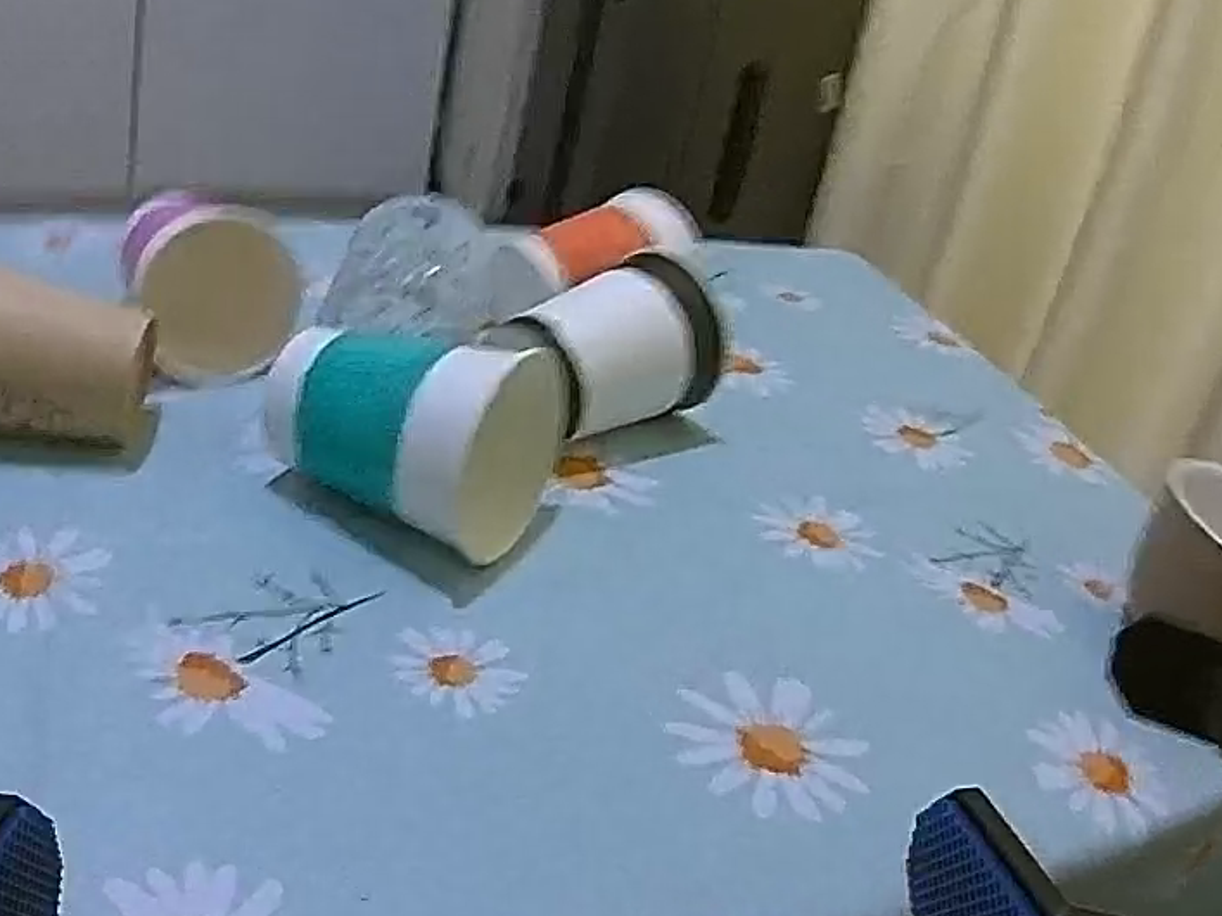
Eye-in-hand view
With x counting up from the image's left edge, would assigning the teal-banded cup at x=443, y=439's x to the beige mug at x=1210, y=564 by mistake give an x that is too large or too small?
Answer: too small
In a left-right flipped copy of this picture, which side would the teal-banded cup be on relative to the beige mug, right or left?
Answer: right
